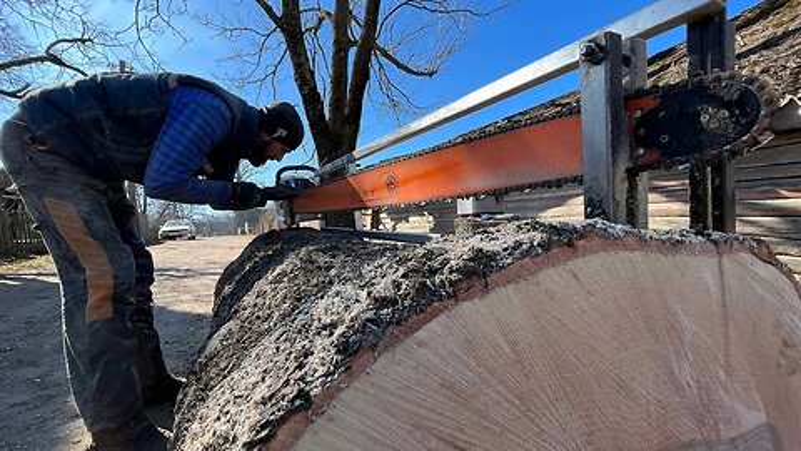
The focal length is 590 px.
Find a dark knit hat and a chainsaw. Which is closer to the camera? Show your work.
Dark knit hat: pixel (282, 124), depth ≈ 215.5 cm
Chainsaw: pixel (559, 146), depth ≈ 118.6 cm
Compare the depths: 118.6 < 215.5
Closer: chainsaw
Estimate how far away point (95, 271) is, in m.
1.70
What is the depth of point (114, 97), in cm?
178.8
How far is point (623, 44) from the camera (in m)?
1.11
